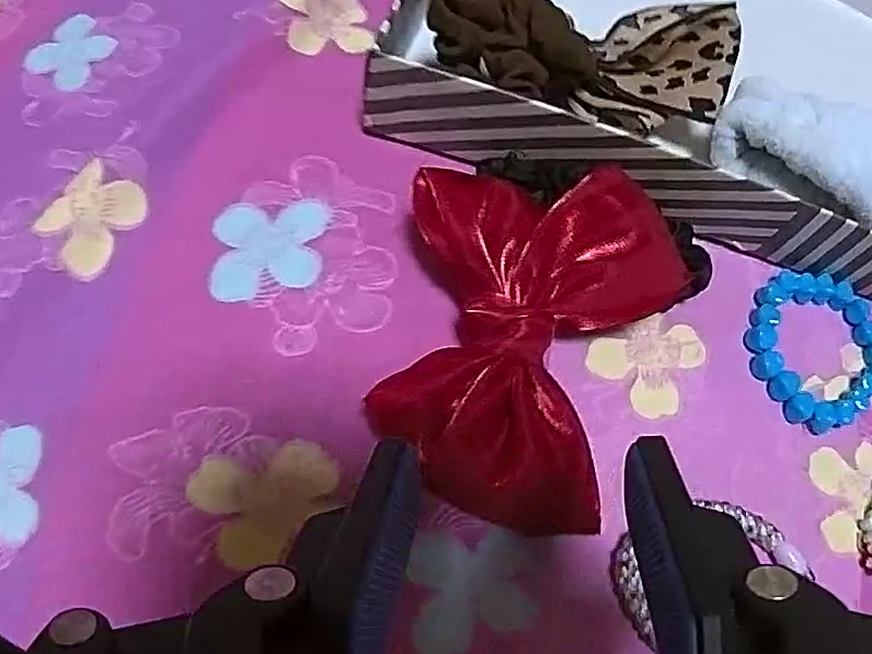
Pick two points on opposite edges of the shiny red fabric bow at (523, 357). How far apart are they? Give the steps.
Physical span ≈ 9.0 cm
Edge pixels: (487, 520), (559, 199)
Apparent span = √((559 − 487)² + (520 − 199)²) = 329 px
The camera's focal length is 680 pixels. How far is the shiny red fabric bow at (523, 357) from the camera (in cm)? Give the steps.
Depth = focal length × physical span / apparent span = 680 × 9.0 / 329 = 18.6 cm
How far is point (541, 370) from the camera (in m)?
0.178
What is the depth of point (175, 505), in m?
0.150
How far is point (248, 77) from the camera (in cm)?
21.8
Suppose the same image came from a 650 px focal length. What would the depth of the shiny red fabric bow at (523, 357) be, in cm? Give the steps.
Depth = focal length × physical span / apparent span = 650 × 9.0 / 329 = 17.8 cm
